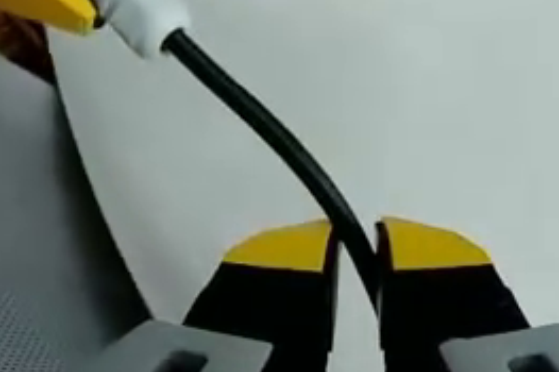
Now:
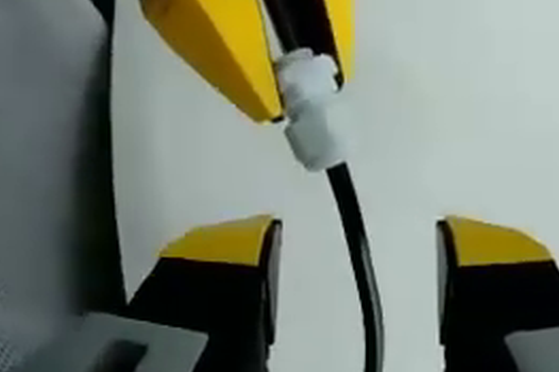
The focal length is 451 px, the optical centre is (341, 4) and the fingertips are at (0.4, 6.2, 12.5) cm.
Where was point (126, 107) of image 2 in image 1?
[93, 148]
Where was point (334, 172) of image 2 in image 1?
[175, 46]
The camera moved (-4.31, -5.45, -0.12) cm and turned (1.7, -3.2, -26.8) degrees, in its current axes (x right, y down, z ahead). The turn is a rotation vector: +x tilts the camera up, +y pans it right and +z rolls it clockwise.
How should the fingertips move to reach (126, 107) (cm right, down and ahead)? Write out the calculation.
Same point in image 1: (93, 148)
Lens distortion: too large to triangulate
Depth ≈ 29.4 cm
Right of the camera ≈ -15.6 cm
Down from the camera ≈ 7.5 cm
Offset = (right, down, depth) − fingertips = (-15.6, 7.5, 29.4) − (0.4, 6.2, 12.5) = (-16.0, 1.3, 16.9) cm
Between the fingers? no
